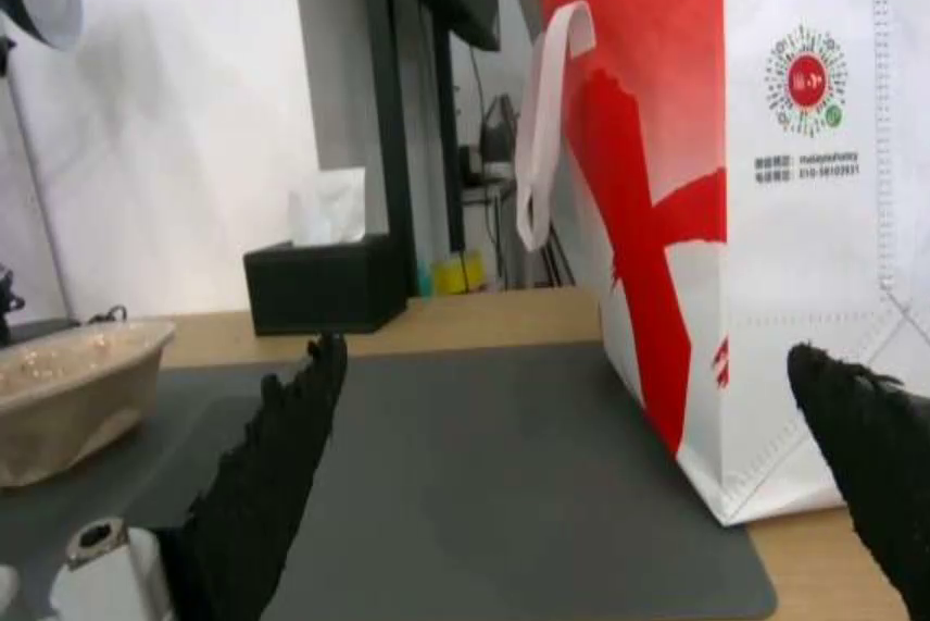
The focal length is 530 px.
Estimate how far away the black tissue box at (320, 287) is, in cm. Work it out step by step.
True size: about 22.5 cm
Opposite edges: (249, 293), (404, 281)
Size in the image = sqrt((404 - 249)^2 + (293 - 281)^2) = 155 px
Distance from the camera = focal length * true size / size in the image = 530 * 22.5 / 155 = 76.9 cm
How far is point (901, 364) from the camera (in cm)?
31.1
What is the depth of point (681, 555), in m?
0.32
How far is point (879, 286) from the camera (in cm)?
30.3
